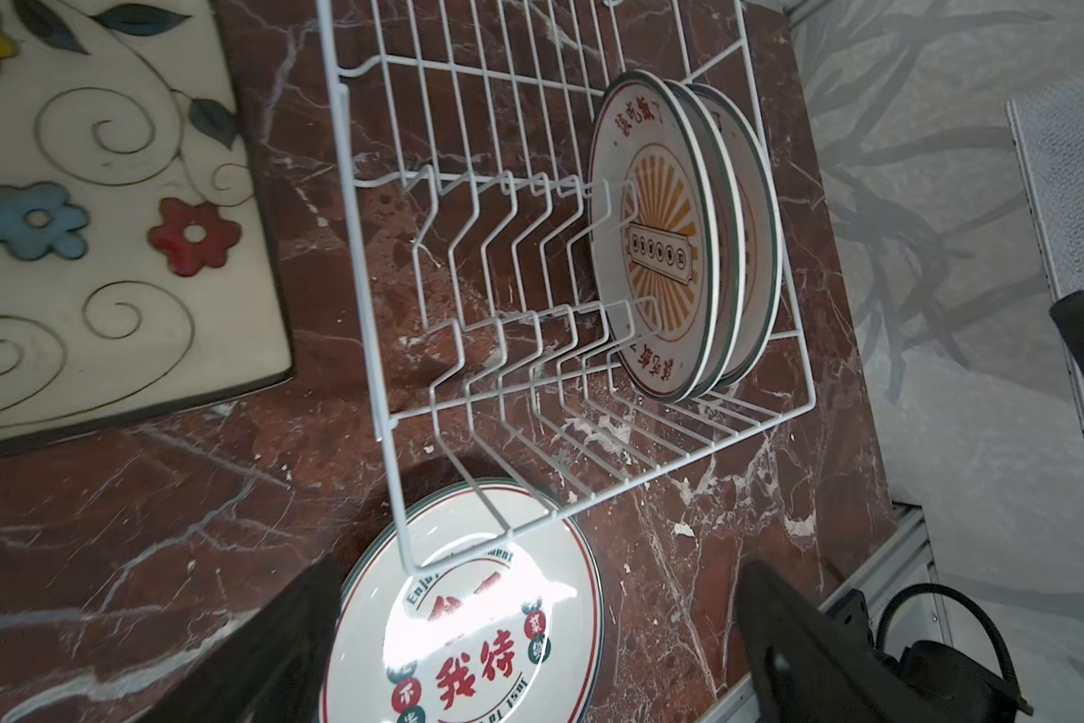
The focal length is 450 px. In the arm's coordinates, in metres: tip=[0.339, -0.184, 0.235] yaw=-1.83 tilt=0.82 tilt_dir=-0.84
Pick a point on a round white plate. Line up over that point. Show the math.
Round white plate: at (654, 242)
Where the gripper would land: (399, 509)
Error right in the image ≈ 0.170 m
Error up in the image ≈ 0.148 m
Image right, in the arm's axes = (cos(yaw), sin(yaw)) = (cos(-1.83), sin(-1.83)) = (-0.256, -0.967)
Image up, in the arm's axes = (-sin(yaw), cos(yaw)) = (0.967, -0.256)
Move = error right × image right + error up × image up = 0.170 × (-0.256, -0.967) + 0.148 × (0.967, -0.256) = (0.100, -0.202) m
Goal = tip + move = (0.339, -0.184) + (0.100, -0.202) = (0.439, -0.386) m
Distance to move = √(0.100² + (-0.202)²) = 0.225 m
Lined up before the move (within 0.02 m)? 0.225 ≥ 0.02, so no
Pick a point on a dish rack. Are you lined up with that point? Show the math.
Dish rack: at (492, 25)
Where the gripper would land: (399, 509)
Error right in the image ≈ 0.085 m
Error up in the image ≈ 0.347 m
Image right, in the arm's axes = (cos(yaw), sin(yaw)) = (cos(-1.83), sin(-1.83)) = (-0.256, -0.967)
Image up, in the arm's axes = (-sin(yaw), cos(yaw)) = (0.967, -0.256)
Move = error right × image right + error up × image up = 0.085 × (-0.256, -0.967) + 0.347 × (0.967, -0.256) = (0.314, -0.171) m
Goal = tip + move = (0.339, -0.184) + (0.314, -0.171) = (0.653, -0.355) m
Distance to move = √(0.314² + (-0.171)²) = 0.358 m
Lined up (within 0.02 m)? 0.358 ≥ 0.02, so no
